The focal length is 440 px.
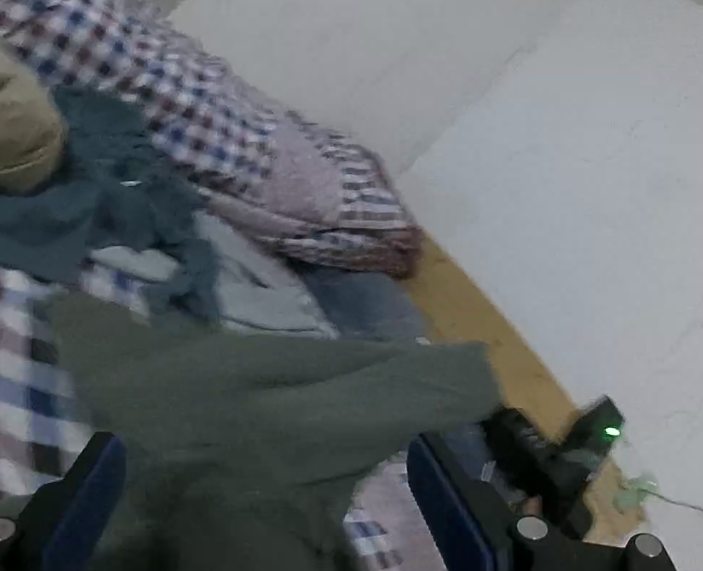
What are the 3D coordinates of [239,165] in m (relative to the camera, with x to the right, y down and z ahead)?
(-0.218, -0.245, 0.852)

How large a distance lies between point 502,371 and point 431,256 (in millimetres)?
465

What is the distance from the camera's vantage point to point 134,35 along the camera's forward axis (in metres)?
0.631

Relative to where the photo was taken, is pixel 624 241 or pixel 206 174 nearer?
pixel 206 174

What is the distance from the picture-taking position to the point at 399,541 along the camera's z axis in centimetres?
54.0

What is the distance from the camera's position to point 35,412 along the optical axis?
0.753 feet

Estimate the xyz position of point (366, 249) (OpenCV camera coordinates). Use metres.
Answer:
(0.042, -0.100, 1.244)

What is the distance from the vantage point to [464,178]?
1.637 metres

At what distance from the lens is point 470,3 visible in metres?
1.421

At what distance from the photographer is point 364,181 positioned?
122.1cm

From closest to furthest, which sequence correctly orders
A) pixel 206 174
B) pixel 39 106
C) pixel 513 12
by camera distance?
pixel 39 106, pixel 206 174, pixel 513 12

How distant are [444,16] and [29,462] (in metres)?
1.730

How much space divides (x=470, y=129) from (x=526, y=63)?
0.475 meters

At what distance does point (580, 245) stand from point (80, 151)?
1.404 m

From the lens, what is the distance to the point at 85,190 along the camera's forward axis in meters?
0.393

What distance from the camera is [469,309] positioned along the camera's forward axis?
4.442 ft

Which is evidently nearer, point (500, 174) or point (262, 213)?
point (262, 213)

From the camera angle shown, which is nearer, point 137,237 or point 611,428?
point 611,428

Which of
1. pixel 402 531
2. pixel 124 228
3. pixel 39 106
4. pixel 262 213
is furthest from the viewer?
pixel 262 213

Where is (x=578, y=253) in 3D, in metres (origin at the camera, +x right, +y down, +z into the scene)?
(0.750, -0.114, 1.323)

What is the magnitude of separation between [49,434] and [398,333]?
3.218 feet

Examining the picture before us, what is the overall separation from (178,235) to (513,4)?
1.754 metres

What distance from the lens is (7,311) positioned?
0.266m
